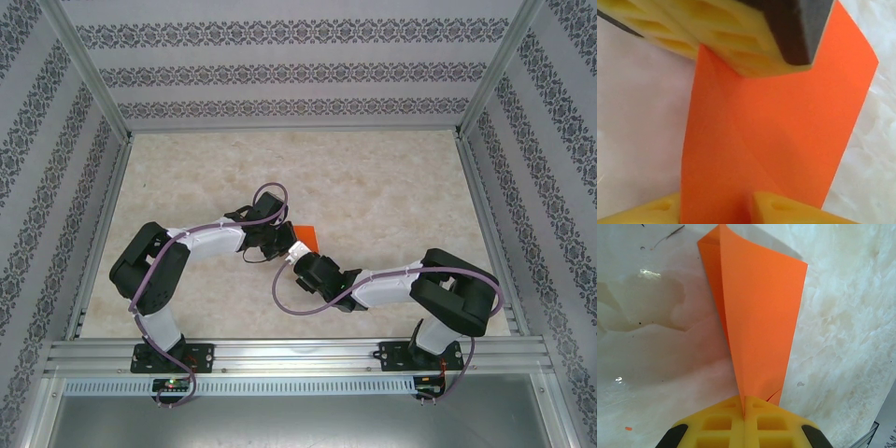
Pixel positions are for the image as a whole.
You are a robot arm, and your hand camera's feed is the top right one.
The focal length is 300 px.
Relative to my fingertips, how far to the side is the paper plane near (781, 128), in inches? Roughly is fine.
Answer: It's 1 in right.
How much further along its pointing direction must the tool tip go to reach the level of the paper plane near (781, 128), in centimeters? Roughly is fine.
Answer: It's 3 cm.
